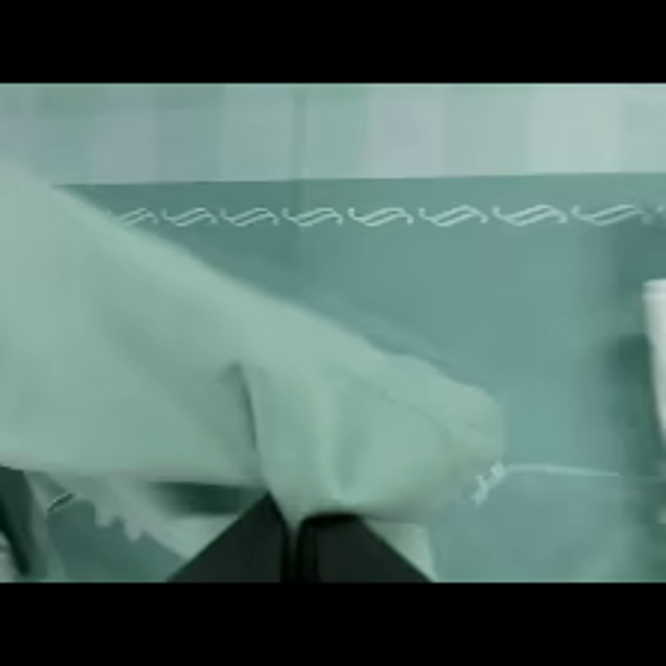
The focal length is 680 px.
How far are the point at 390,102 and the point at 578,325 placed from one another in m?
0.144

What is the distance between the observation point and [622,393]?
0.305 metres

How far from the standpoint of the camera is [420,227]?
1.103 feet

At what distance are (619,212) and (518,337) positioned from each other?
0.232 feet

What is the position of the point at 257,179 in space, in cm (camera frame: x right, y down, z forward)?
(-1.7, -10.2, 36.3)

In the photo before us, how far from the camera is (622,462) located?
0.304 meters

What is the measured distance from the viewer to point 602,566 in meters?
0.305

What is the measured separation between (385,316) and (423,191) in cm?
6.4

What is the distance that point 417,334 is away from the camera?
33.4cm

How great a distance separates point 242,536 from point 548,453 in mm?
208

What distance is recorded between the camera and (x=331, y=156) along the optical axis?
13.85 inches

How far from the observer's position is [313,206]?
0.353 metres

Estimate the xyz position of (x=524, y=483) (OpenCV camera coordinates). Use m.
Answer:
(0.109, 0.053, 0.317)

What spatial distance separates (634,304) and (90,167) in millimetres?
297

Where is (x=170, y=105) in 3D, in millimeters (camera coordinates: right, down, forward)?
(-66, -148, 380)

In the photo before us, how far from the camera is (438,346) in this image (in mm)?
331

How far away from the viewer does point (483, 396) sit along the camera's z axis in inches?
12.74

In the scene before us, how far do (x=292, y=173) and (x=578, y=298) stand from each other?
0.509 ft
